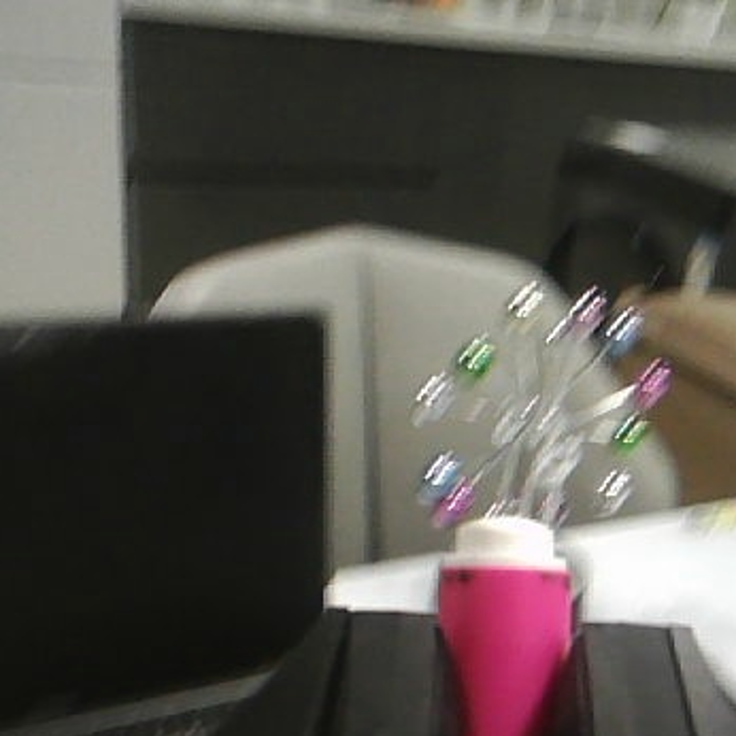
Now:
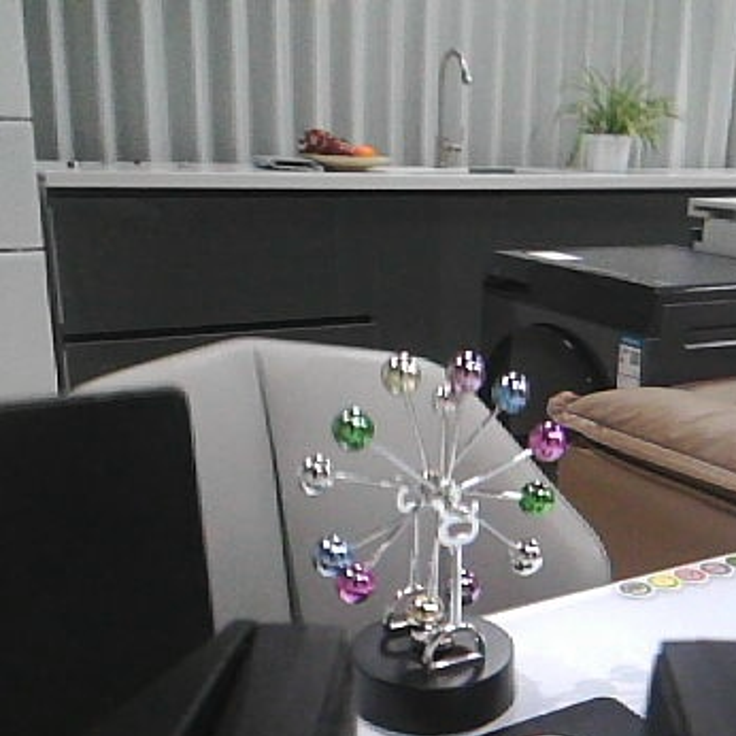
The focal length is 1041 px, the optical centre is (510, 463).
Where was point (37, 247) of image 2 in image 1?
[109, 79]
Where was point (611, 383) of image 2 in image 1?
[680, 280]
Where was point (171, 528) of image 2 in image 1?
[303, 448]
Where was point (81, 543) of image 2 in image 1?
[226, 457]
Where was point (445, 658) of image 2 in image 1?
hidden
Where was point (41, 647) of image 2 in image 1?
[185, 546]
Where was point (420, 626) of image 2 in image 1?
hidden
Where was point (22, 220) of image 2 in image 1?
[96, 48]
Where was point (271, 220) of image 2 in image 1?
[344, 66]
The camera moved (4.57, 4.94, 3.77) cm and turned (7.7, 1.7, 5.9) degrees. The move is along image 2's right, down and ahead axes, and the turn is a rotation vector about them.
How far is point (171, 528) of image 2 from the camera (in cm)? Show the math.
Match in image 1: (303, 448)
Lens distortion: small
With the camera's turn undone = (303, 448) rotated by (-7.7, -1.7, -5.9) degrees = (276, 612)
Disparity in x = 276 - 171 = 105 px
Pixels from centre = 276 - 510 = -234 px
Depth = (focal length · move right - pixels from centre · move ahead) / disparity = (1041 · 4.57 - (-234) · 3.77) / 105 = (4757.37 - (-882.18)) / 105 = 5639.55 / 105 = 53.7 cm
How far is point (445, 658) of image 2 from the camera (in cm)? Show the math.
Match in image 1: hidden, so can't triangulate
Depth ≈ 63.9 cm
